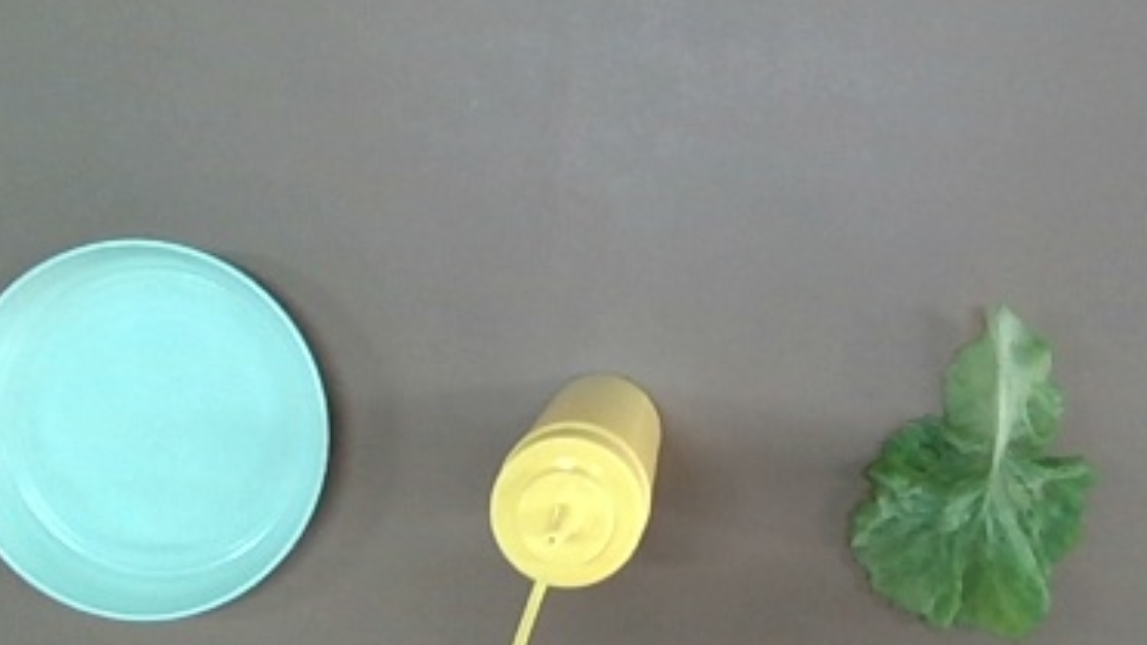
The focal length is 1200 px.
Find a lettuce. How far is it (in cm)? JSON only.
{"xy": [975, 504], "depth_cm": 61.4}
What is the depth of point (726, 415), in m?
0.63
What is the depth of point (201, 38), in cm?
62.9
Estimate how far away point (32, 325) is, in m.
0.62
